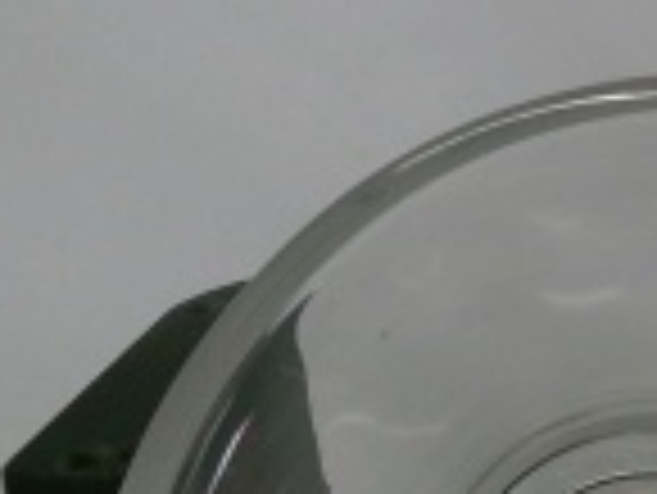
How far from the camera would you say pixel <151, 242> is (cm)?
18.1 centimeters
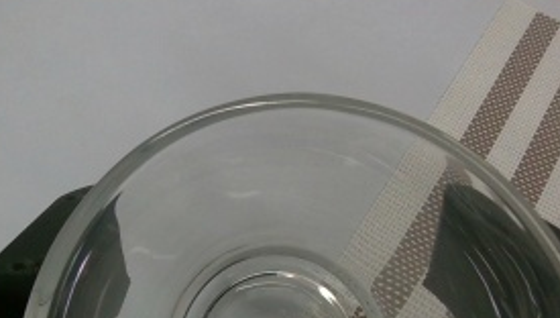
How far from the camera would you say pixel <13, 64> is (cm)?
17.5 centimeters
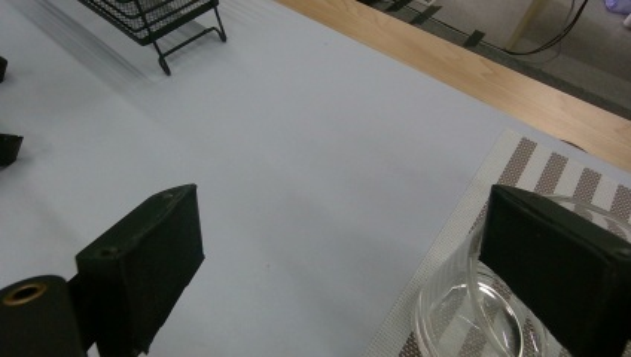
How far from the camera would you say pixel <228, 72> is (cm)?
27.9 centimeters
